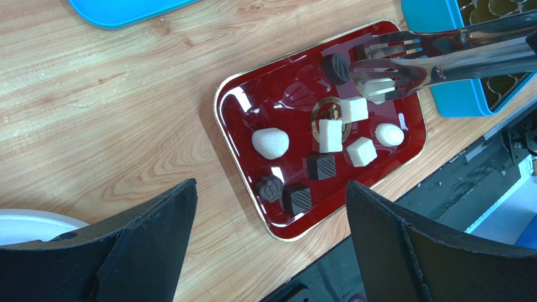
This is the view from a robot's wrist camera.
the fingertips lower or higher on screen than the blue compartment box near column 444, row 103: Lower.
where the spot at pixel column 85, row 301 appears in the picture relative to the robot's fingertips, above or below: Below.
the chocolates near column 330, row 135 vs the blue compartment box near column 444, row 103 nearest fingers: The chocolates.
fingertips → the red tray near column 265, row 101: 13 centimetres.
